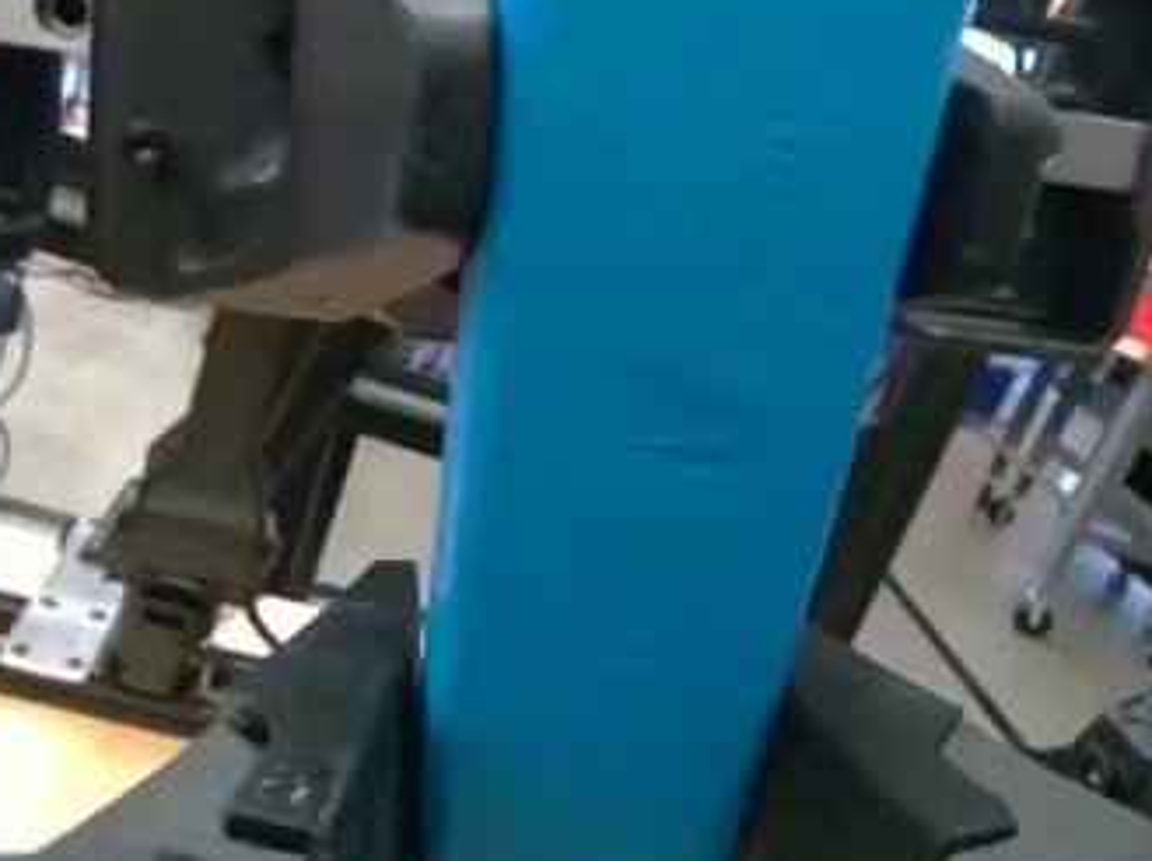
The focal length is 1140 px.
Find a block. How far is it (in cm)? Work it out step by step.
Position in the image: (688, 390)
Opposite edges: (449, 407), (852, 457)
Apparent size = √((852 − 449)² + (457 − 407)²) = 406 px
Actual size ≈ 2.7 cm
Distance from the camera = focal length × actual size / apparent size = 1140 × 2.7 / 406 = 7.6 cm
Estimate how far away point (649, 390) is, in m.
0.075
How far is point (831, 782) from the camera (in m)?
0.074
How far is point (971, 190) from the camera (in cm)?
7.8
